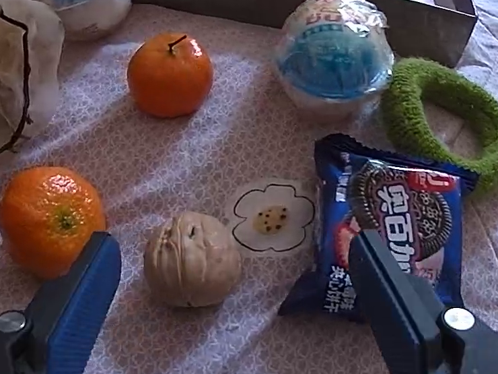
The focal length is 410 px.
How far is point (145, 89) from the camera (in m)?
0.17
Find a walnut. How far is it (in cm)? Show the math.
Position in the image: (192, 259)
Edge pixels: (144, 259), (243, 259)
Apparent span = 243 − 144 = 99 px
Real span ≈ 3.2 cm
Distance = focal length × real span / apparent span = 410 × 3.2 / 99 = 13.3 cm
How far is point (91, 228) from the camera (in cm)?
13.6
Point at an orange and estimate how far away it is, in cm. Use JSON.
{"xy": [50, 219], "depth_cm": 12.4}
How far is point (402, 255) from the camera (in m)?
0.13
